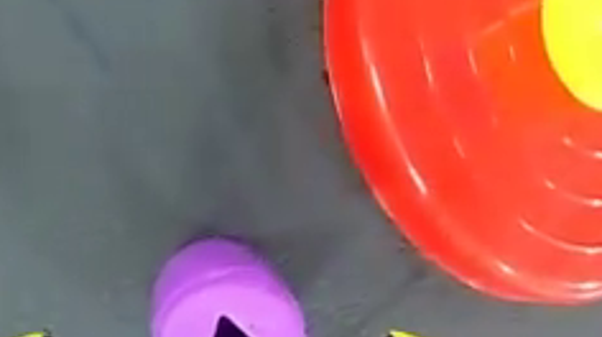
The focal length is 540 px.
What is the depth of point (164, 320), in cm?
10.0
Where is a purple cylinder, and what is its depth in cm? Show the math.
Location: (225, 328)
Edge pixels: (151, 330), (304, 330)
Size in the image = 304 - 151 = 153 px
Actual size ≈ 3.0 cm
Distance from the camera = focal length * actual size / size in the image = 540 * 3.0 / 153 = 10.6 cm
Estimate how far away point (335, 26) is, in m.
0.151
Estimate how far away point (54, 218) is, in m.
0.148
